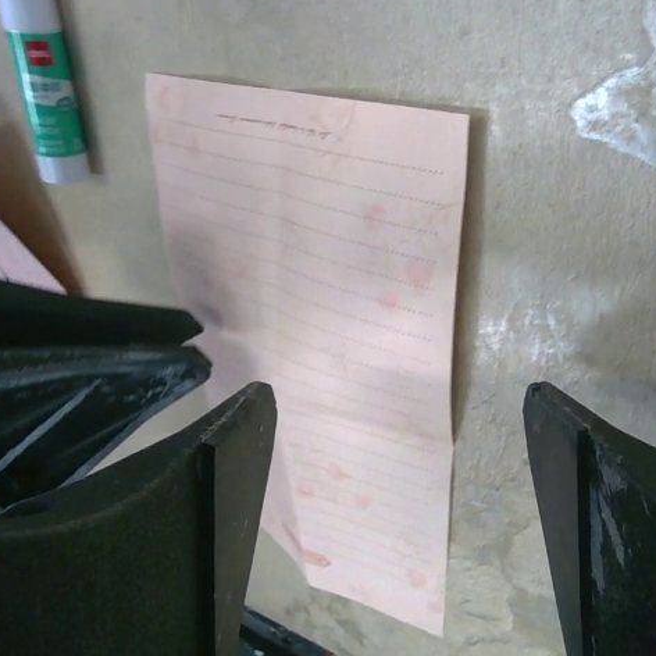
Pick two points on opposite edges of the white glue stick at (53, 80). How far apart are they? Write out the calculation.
Real size ≈ 2.0 cm
Opposite edges: (20, 89), (73, 76)
Apparent size = √((73 − 20)² + (89 − 76)²) = 55 px
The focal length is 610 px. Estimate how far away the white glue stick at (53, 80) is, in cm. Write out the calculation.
Distance from the camera = focal length × real size ÷ apparent size = 610 × 2.0 ÷ 55 = 22.2 cm
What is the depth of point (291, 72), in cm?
17.9
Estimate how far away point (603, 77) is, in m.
0.128
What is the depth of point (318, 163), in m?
0.186
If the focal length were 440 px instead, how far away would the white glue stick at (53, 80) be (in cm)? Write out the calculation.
Distance from the camera = focal length × real size ÷ apparent size = 440 × 2.0 ÷ 55 = 16.0 cm
